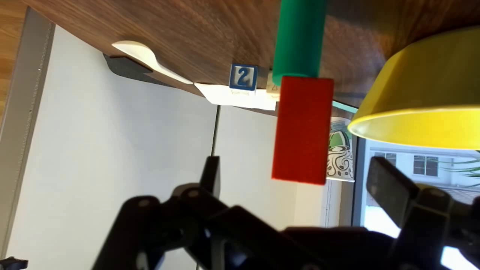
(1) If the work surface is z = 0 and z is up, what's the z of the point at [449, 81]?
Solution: Its height is 4.9 centimetres.
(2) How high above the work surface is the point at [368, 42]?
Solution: Its height is 0.0 centimetres.
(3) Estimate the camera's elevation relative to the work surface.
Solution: It's 11.5 centimetres up.
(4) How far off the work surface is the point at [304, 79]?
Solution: It's 6.2 centimetres up.
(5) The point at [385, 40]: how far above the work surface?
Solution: It's 0.0 centimetres up.
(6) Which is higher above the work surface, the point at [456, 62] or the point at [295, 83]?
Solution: The point at [295, 83] is higher.
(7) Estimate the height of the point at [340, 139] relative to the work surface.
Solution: It's 4.7 centimetres up.
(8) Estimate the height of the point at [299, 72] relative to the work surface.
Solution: Its height is 5.8 centimetres.
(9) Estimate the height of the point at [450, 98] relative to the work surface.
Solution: Its height is 6.1 centimetres.
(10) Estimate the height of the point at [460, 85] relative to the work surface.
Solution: It's 5.2 centimetres up.
